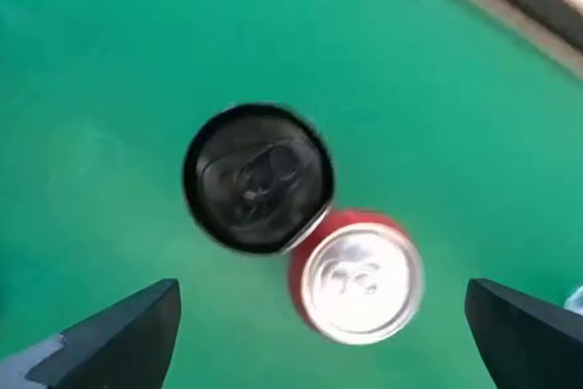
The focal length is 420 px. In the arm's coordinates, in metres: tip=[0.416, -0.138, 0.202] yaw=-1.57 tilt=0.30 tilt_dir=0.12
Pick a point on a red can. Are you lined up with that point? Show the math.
Red can: at (357, 275)
Where the gripper would land: (324, 263)
Offset right in the image ≈ 0.015 m
Offset up in the image ≈ -0.005 m
Image right, in the arm's axes = (cos(yaw), sin(yaw)) = (cos(-1.57), sin(-1.57)) = (0.001, -1.000)
Image up, in the arm's axes = (-sin(yaw), cos(yaw)) = (1.000, 0.001)
Move = offset right × image right + offset up × image up = 0.015 × (0.001, -1.000) + (-0.005) × (1.000, 0.001) = (-0.005, -0.015) m
Target = tip + move = (0.416, -0.138) + (-0.005, -0.015) = (0.411, -0.153) m
Length of the move = √((-0.005)² + (-0.015)²) = 0.016 m
Lined up (within 0.02 m)? 0.016 < 0.02, so yes
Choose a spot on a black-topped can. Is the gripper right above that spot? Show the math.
Black-topped can: at (260, 182)
Where the gripper would land: (324, 263)
Offset right in the image ≈ -0.025 m
Offset up in the image ≈ 0.035 m
Image right, in the arm's axes = (cos(yaw), sin(yaw)) = (cos(-1.57), sin(-1.57)) = (0.001, -1.000)
Image up, in the arm's axes = (-sin(yaw), cos(yaw)) = (1.000, 0.001)
Move = offset right × image right + offset up × image up = -0.025 × (0.001, -1.000) + 0.035 × (1.000, 0.001) = (0.035, 0.025) m
Target = tip + move = (0.416, -0.138) + (0.035, 0.025) = (0.451, -0.113) m
Length of the move = √(0.035² + 0.025²) = 0.043 m
Lined up (within 0.02 m)? 0.043 ≥ 0.02, so no
